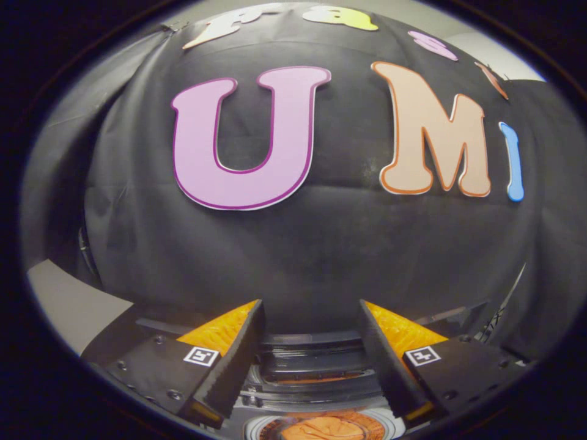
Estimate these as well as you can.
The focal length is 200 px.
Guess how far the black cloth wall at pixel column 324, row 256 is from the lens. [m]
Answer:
0.33
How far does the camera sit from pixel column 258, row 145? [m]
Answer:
0.29
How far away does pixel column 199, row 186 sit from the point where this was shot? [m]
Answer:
0.33
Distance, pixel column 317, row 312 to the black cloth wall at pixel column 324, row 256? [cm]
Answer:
14
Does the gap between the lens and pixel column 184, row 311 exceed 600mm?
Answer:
No
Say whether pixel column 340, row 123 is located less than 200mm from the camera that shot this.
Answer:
No
